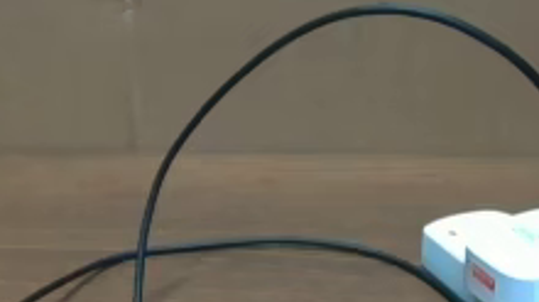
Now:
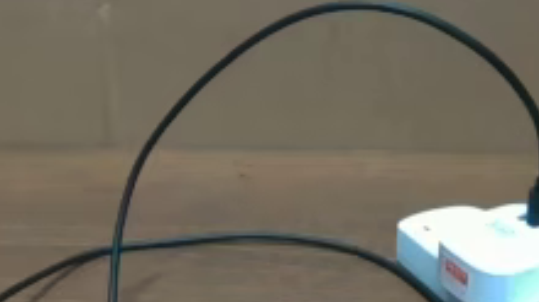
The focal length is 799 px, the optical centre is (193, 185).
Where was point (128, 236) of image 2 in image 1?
[153, 241]
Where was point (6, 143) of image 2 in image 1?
[30, 148]
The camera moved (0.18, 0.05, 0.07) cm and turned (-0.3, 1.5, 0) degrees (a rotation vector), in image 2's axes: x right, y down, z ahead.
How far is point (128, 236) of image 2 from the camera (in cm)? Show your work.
In image 1: (153, 241)
Lens distortion: small
Without the rotation = (153, 241) rotated by (0.3, -1.5, 0) degrees = (132, 237)
Shift in x = 132 - 128 = 4 px, too small to triangulate
Depth by eye ≈ 52.0 cm
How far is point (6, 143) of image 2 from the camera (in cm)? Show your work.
In image 1: (30, 148)
Lens distortion: small
Without the rotation = (30, 148) rotated by (0.3, -1.5, 0) degrees = (8, 144)
Shift in x = 8 - 6 = 2 px, too small to triangulate
Depth by eye ≈ 66.9 cm
